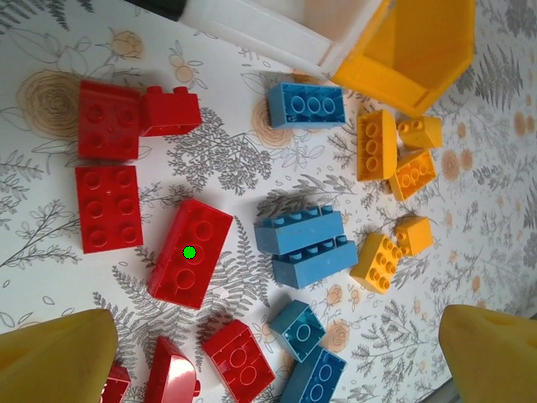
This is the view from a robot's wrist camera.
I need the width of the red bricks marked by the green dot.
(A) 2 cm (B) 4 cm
B

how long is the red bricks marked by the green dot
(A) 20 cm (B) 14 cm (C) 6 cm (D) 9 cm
C

